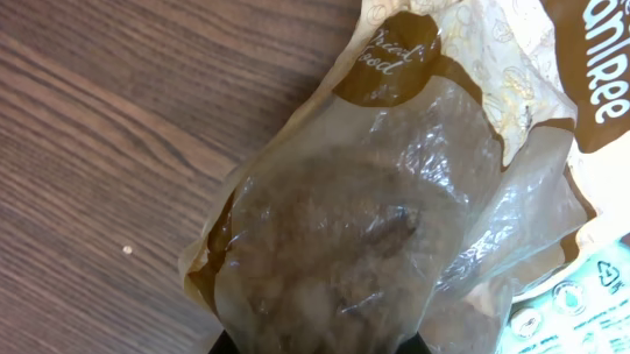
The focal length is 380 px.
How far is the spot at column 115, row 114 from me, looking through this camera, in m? 0.171
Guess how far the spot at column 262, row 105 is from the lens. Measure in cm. 16.8
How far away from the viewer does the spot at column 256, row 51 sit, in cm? 16.8
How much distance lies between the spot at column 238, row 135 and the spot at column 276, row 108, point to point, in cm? 2.1
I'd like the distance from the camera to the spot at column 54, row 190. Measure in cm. 17.3
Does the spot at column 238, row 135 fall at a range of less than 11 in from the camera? Yes
